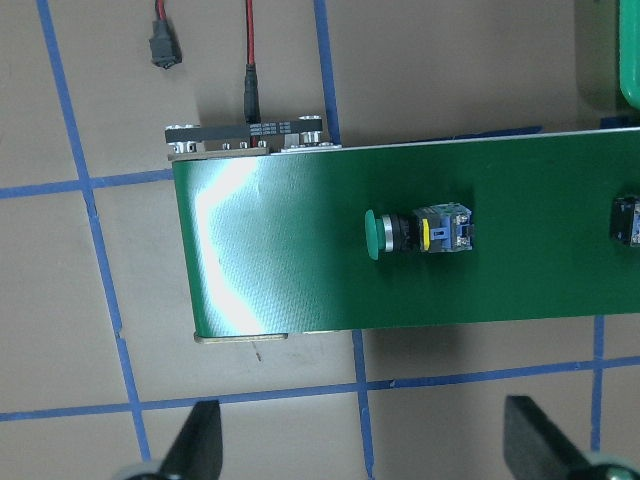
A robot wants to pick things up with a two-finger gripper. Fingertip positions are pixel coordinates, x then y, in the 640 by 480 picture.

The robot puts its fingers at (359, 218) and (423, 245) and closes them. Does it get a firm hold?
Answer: No

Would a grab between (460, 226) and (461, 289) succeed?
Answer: No

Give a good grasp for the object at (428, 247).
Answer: [[413, 195], [417, 259]]

